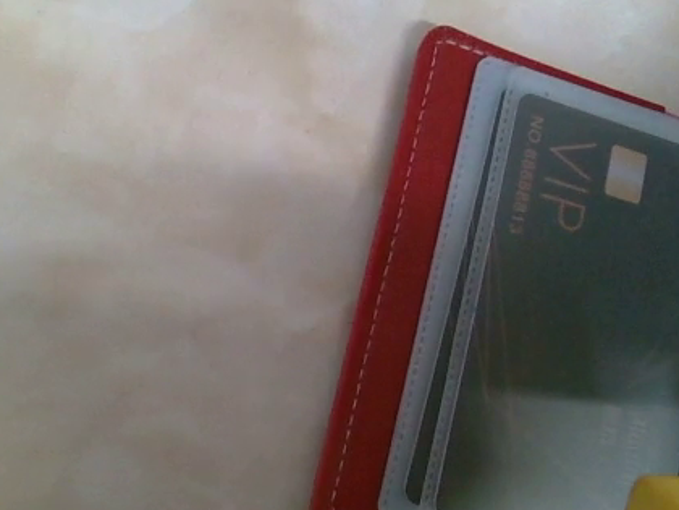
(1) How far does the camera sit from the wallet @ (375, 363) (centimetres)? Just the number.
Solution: 12.4
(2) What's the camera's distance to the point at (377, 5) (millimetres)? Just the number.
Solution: 137
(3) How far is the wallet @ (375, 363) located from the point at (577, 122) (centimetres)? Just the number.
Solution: 6.5
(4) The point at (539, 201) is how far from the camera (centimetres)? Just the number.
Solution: 13.1
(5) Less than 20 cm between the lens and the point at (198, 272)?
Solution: Yes.
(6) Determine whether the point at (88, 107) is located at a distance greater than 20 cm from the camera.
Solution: No.
